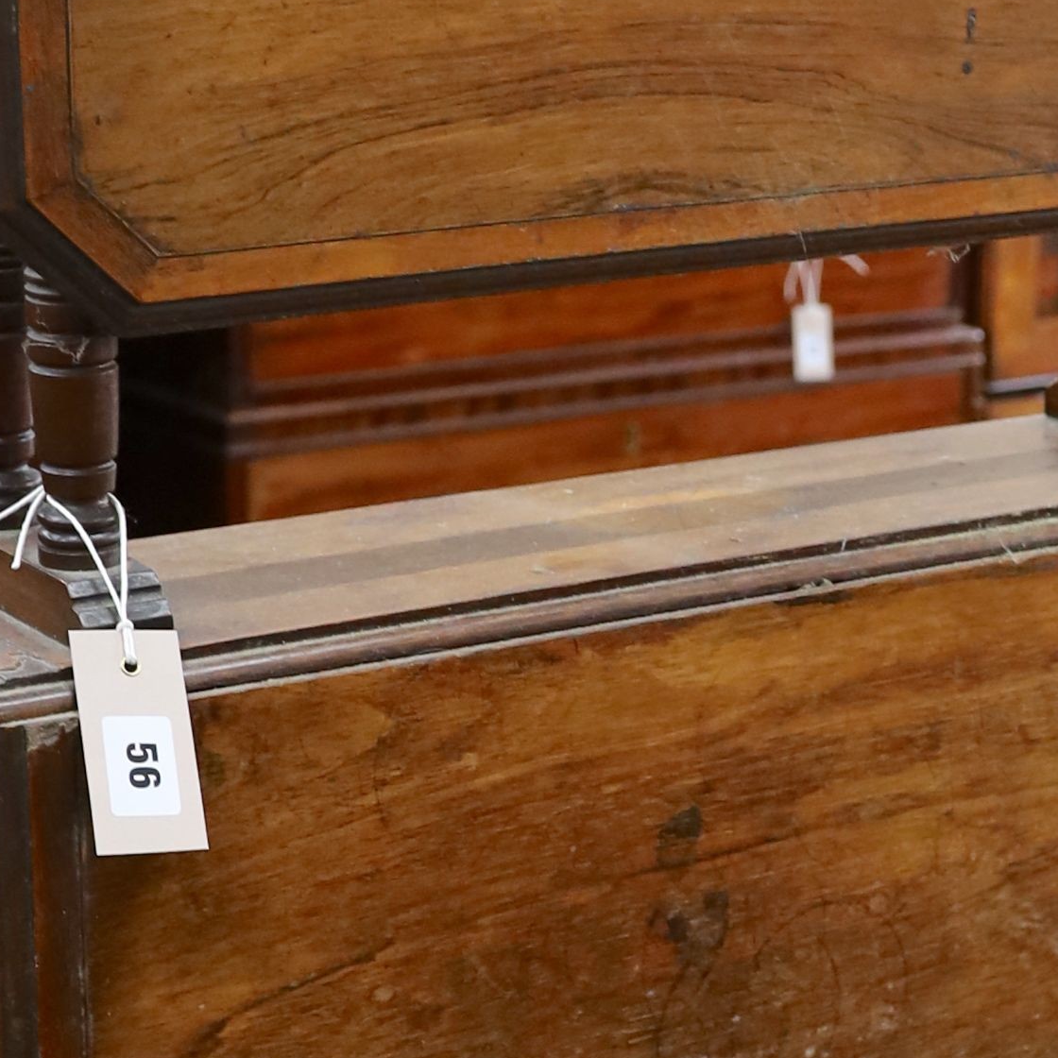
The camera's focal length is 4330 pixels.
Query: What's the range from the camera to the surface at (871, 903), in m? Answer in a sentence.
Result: From the lens, the surface at (871, 903) is about 1.682 metres away.
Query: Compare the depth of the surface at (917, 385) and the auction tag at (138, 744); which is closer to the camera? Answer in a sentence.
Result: Of the surface at (917, 385) and the auction tag at (138, 744), nearest the camera position is the auction tag at (138, 744).
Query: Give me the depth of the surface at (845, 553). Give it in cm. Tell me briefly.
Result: The surface at (845, 553) sits 164.5 centimetres from the camera.
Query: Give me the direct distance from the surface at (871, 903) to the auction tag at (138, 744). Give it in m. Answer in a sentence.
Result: Between the surface at (871, 903) and the auction tag at (138, 744), the distance is 0.333 metres.
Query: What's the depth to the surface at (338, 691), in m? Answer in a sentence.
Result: Looking through the camera, the surface at (338, 691) is about 1.530 metres away.
